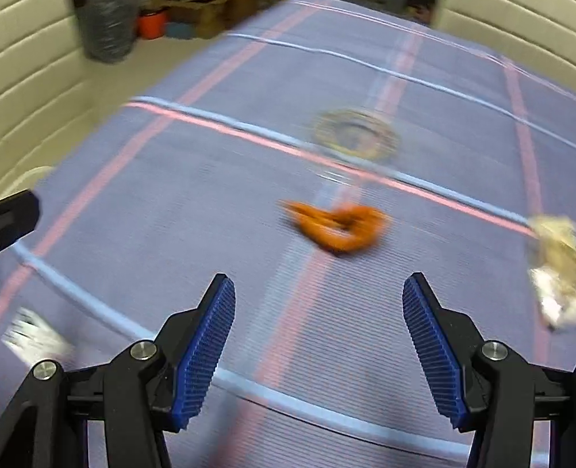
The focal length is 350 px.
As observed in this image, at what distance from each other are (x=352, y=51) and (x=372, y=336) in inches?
12.74

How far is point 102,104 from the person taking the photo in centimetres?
154.3

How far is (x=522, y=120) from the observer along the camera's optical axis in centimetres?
31.4

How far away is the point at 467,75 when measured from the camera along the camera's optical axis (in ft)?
1.180

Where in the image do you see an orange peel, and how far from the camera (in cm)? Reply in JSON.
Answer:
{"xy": [340, 226], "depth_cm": 20.8}

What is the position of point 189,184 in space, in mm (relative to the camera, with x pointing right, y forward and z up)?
(-66, 229, 32)

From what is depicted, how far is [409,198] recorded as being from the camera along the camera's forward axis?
0.233 metres

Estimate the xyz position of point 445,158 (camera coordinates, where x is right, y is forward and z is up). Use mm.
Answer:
(127, 262, 60)

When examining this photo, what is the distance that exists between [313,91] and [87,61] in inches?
88.32

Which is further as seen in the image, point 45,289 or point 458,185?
point 458,185

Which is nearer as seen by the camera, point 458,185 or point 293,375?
point 293,375

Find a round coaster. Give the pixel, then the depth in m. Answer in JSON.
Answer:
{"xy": [357, 134], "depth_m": 0.271}

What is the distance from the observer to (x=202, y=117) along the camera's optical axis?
0.891ft

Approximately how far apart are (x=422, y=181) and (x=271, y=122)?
127mm

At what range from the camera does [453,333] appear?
8.3cm

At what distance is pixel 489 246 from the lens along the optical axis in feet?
0.696

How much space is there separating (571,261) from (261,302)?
0.196m

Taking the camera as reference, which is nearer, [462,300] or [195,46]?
[462,300]

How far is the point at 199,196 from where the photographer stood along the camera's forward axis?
22.3 centimetres
